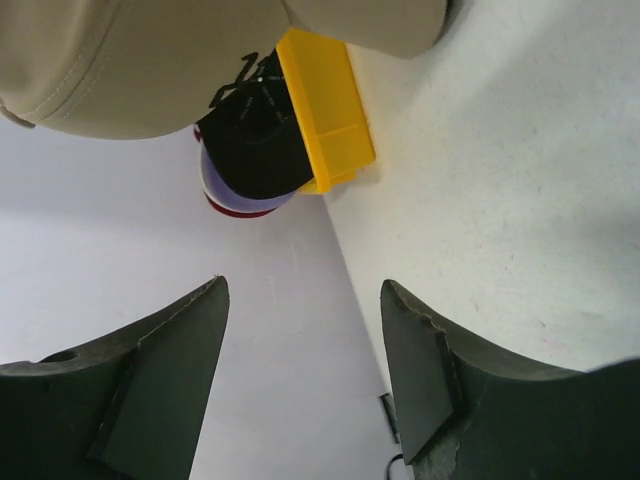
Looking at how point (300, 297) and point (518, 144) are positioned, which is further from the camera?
point (300, 297)

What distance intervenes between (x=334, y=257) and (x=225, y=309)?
62.2 cm

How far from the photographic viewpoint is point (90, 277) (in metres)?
0.720

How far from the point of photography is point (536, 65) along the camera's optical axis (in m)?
0.153

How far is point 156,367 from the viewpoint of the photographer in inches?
3.40

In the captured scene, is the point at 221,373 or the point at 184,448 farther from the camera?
the point at 221,373

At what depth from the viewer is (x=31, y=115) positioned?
0.572 ft

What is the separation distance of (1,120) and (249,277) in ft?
1.766

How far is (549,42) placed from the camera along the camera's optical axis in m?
0.144

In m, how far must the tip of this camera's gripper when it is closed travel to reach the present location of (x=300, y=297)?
0.616

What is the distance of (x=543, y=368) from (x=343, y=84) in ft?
1.086

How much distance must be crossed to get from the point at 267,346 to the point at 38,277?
43.9 centimetres

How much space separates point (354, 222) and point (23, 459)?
0.505m

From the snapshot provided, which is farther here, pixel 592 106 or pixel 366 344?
pixel 366 344

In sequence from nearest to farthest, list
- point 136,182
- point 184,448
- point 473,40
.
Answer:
point 184,448 < point 473,40 < point 136,182

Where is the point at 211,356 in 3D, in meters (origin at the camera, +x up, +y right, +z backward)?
(-0.036, -0.036, -0.128)

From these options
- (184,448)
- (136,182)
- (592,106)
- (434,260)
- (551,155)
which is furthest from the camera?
(136,182)

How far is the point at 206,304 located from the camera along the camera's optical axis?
12.2 cm

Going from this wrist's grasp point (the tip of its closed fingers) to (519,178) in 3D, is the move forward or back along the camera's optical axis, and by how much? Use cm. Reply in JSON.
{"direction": "forward", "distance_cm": 3.5}

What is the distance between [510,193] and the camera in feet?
0.639

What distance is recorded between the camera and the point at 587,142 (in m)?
0.142

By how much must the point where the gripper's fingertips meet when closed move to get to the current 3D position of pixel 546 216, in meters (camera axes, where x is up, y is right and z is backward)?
(0.030, 0.108, -0.025)

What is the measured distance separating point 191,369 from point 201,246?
0.662m

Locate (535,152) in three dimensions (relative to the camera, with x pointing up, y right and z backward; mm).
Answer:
(41, 94, -169)

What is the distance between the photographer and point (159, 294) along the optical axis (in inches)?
28.82

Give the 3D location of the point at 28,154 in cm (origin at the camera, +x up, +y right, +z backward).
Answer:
(16.9, -53.9, -71.5)

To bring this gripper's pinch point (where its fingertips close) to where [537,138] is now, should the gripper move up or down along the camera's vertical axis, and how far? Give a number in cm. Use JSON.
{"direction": "up", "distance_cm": 6.2}
